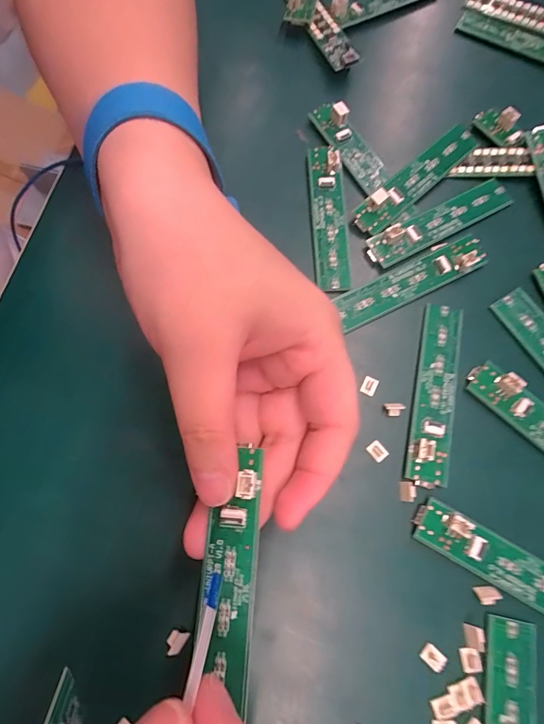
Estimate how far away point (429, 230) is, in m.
0.189
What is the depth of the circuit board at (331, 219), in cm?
19.2
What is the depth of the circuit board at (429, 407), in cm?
17.0
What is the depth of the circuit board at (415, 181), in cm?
19.6
